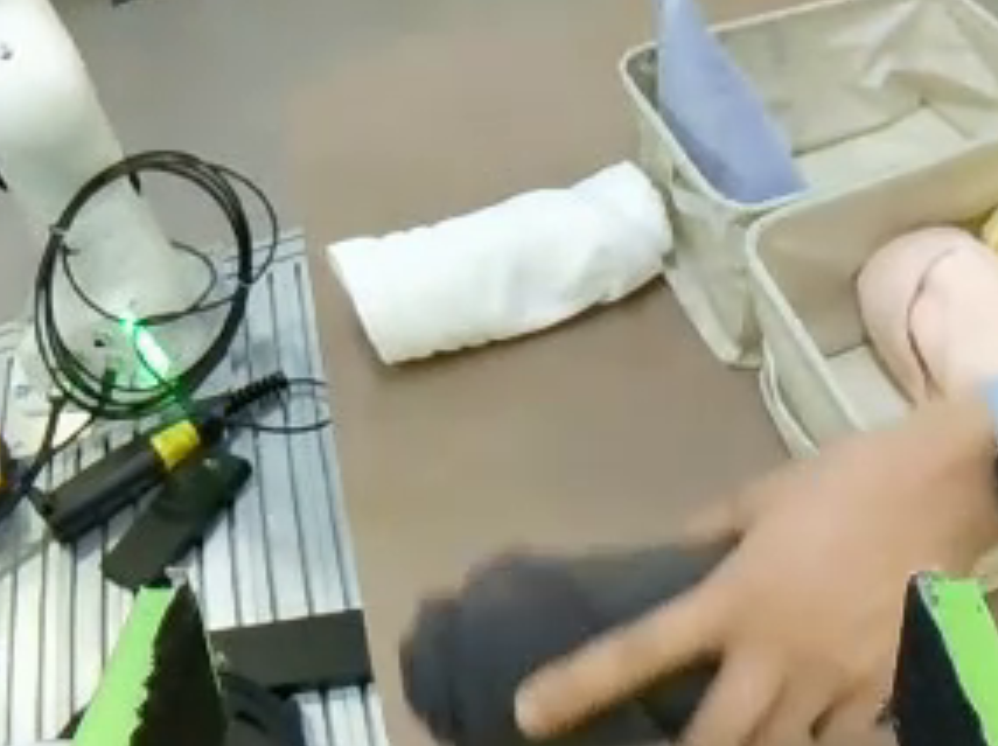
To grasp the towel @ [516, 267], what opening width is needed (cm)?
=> About 9.2 centimeters across.
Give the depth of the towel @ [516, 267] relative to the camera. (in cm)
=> About 88.4 centimeters.
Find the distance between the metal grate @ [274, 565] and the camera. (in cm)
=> Close to 97.6 centimeters.
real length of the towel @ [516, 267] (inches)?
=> My estimate is 9.0 inches.
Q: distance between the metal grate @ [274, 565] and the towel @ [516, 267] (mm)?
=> It comes to 326 millimeters.
